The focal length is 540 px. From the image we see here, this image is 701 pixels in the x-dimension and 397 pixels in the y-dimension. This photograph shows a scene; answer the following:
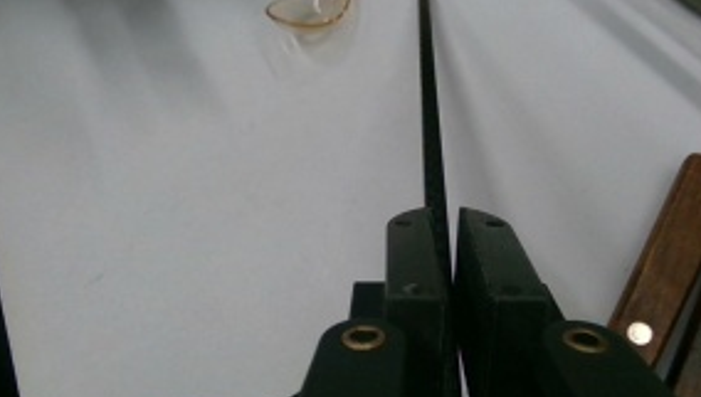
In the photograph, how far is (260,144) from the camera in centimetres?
20.0

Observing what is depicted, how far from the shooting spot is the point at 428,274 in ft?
0.267

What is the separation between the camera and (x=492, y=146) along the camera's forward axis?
180 mm

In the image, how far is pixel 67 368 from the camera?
0.171 m

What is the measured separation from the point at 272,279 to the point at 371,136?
0.200ft

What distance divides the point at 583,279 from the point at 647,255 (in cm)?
1.9

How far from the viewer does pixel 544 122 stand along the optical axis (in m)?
0.181

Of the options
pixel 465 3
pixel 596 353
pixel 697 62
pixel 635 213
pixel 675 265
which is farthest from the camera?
pixel 465 3

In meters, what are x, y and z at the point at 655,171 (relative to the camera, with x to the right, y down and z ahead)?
(0.097, -0.009, 0.164)

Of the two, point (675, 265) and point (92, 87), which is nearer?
point (675, 265)

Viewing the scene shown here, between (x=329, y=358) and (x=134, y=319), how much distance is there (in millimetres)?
128

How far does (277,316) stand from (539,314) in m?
0.106

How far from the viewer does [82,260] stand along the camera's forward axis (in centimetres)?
19.0

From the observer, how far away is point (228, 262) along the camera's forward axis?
7.00 inches

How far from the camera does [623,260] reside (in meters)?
0.152

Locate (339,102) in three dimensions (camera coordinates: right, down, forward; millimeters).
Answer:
(-4, -36, 203)

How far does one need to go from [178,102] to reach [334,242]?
93 millimetres

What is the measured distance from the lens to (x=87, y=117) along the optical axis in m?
0.224

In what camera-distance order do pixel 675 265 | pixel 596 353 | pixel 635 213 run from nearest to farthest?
pixel 596 353 < pixel 675 265 < pixel 635 213

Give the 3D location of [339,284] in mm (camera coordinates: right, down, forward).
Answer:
(-3, 27, 166)

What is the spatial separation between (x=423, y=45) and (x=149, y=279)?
0.129 meters

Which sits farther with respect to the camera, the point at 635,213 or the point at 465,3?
the point at 465,3

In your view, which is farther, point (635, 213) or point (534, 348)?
point (635, 213)
